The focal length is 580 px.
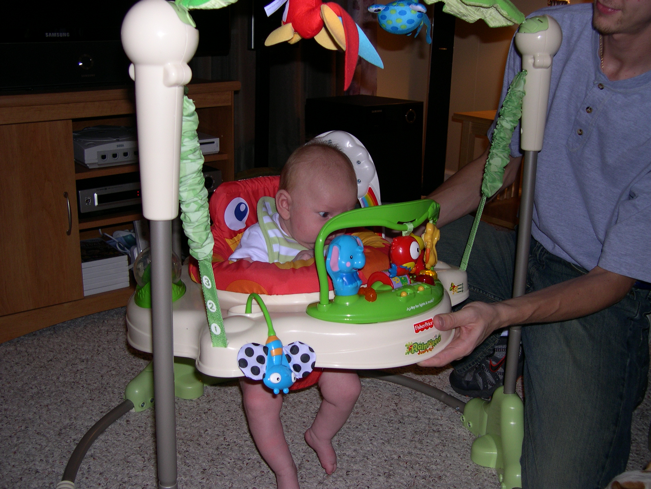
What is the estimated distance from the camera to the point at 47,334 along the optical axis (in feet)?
5.53

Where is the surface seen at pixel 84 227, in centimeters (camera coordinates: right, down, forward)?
(-71, -5, 169)

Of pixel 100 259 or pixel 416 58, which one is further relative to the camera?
pixel 416 58

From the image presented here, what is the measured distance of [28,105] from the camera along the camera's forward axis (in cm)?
148

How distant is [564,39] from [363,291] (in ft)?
2.36

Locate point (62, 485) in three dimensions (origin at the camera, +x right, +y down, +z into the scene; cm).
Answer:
(-48, 44, 104)

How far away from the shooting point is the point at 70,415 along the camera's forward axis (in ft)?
4.35

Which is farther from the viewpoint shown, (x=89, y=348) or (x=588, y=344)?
(x=89, y=348)

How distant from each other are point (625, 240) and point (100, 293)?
145cm

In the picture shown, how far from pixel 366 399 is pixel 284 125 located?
5.20 ft

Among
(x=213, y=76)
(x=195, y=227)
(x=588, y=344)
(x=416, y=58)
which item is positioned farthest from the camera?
(x=416, y=58)

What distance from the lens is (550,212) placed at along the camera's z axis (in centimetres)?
118

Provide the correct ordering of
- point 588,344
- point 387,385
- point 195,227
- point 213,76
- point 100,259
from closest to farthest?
point 195,227
point 588,344
point 387,385
point 100,259
point 213,76

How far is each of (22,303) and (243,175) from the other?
0.78 m

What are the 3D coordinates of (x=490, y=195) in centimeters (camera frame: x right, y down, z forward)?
(30, -9, 103)

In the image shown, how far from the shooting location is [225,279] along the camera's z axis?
0.93m

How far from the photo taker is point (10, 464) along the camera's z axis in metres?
1.16

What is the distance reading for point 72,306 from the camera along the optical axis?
172 cm

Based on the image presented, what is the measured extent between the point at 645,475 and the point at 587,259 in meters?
0.40

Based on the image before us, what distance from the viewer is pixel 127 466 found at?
3.84 ft

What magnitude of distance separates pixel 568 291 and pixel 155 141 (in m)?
0.71

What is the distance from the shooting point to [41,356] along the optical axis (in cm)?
157

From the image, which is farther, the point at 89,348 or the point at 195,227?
the point at 89,348
